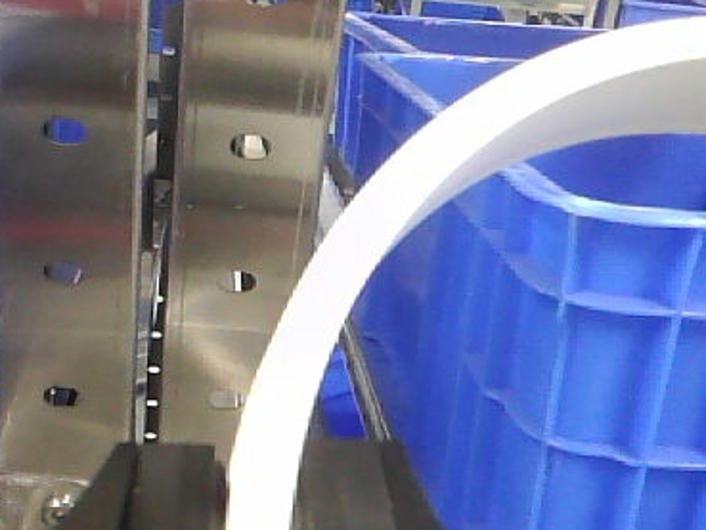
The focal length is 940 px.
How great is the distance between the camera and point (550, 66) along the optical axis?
0.408 ft

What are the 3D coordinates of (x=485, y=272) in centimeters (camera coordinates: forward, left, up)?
(38.5, -5.2, -0.3)

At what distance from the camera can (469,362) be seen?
1.313 ft

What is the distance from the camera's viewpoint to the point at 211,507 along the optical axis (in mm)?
97

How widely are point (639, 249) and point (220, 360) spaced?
15.2 cm

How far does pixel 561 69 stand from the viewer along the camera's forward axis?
12.3cm

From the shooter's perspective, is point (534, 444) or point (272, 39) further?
point (534, 444)

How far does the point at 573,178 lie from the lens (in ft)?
2.27

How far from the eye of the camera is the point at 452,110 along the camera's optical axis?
12.2cm

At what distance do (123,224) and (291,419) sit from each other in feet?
0.72

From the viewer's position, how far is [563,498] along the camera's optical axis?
1.141 feet

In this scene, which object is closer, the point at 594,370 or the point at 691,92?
the point at 691,92

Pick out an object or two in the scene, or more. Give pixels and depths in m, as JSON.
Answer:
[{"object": "large blue bin", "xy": [645, 395], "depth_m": 0.330}, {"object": "white PVC pipe", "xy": [607, 77], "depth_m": 0.124}]

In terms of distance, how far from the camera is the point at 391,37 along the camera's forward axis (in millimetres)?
752

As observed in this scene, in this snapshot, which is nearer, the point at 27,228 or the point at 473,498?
the point at 27,228

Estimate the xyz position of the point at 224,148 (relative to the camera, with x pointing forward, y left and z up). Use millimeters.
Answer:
(312, 43, 39)
